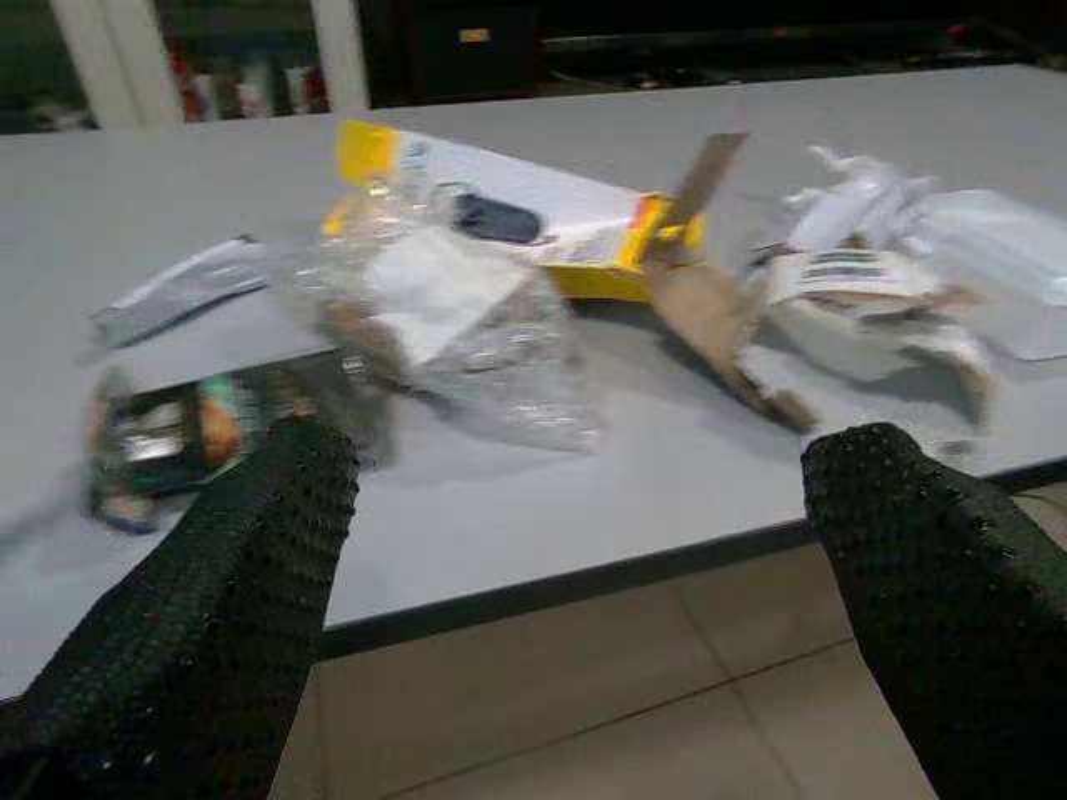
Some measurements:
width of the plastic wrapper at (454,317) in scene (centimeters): 7
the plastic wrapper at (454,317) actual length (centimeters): 13
